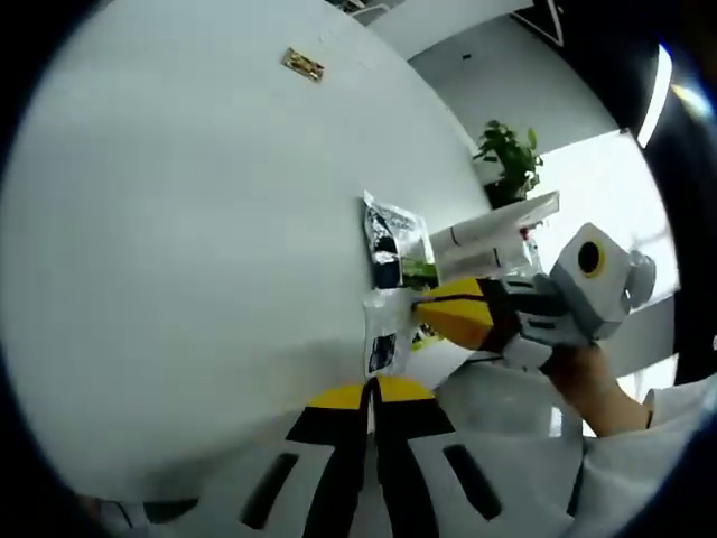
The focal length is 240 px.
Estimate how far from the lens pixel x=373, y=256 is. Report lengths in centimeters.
21.4 centimeters or so.
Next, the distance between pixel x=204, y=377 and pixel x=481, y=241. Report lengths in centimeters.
roughly 31.7 centimeters
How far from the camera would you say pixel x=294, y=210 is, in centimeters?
Estimated at 16.5 centimeters.
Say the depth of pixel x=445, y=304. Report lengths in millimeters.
Pixel x=445, y=304 sits about 139 millimeters away.
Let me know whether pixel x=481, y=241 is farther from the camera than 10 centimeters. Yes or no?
Yes.
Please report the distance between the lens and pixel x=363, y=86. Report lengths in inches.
Depth: 12.8 inches.
